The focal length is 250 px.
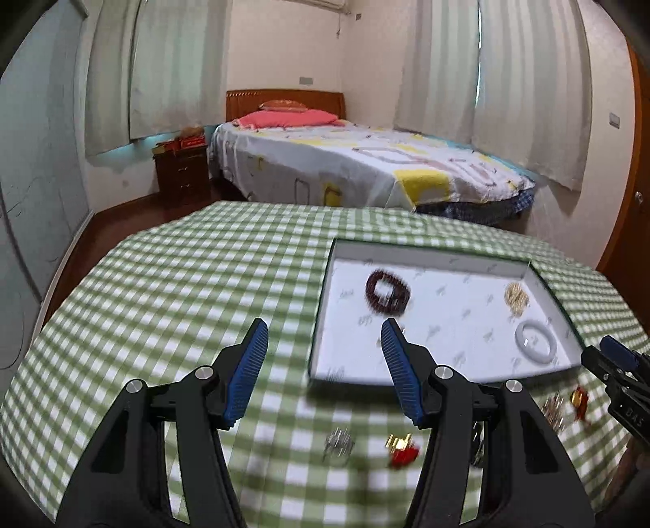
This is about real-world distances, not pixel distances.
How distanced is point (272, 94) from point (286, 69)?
0.36 metres

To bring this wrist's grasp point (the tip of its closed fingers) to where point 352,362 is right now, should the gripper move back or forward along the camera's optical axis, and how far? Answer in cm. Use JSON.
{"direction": "forward", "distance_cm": 8.0}

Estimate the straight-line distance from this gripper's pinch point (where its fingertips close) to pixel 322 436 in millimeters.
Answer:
97

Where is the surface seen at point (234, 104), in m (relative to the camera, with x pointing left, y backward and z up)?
(0.833, -1.861, 1.445)

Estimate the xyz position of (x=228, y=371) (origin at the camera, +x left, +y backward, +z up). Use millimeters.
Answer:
(35, -79, -39)

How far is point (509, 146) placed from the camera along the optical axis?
119.4cm

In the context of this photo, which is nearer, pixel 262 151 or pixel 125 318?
pixel 125 318

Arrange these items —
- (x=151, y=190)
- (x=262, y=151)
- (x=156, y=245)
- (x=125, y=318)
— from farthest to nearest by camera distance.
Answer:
1. (x=151, y=190)
2. (x=262, y=151)
3. (x=156, y=245)
4. (x=125, y=318)

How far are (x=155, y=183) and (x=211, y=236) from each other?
2.10 m

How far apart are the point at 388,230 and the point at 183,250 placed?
1.122ft

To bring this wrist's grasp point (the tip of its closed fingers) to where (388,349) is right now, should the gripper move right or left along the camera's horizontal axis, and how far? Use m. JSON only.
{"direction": "right", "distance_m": 0.029}

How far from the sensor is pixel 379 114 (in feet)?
7.06

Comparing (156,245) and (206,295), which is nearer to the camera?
(206,295)

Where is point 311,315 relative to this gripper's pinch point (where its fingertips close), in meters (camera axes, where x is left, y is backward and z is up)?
(0.014, -0.130, -0.022)

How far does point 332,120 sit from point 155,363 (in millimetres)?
2262

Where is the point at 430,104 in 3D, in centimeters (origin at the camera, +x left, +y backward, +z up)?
(-83.0, -157.4, 124.4)

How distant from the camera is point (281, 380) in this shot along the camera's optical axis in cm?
19.3

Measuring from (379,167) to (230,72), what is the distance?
2166 mm

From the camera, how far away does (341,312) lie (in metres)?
0.26

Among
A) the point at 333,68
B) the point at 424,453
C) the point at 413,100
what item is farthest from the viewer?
the point at 333,68

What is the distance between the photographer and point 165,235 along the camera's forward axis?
38.7cm

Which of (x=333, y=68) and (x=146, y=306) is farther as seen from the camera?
(x=333, y=68)

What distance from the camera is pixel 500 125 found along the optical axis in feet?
3.94

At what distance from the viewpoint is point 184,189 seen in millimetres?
1743

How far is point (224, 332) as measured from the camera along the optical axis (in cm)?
23.1

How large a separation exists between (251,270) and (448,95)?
1964 mm

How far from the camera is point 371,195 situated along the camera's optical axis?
0.60m
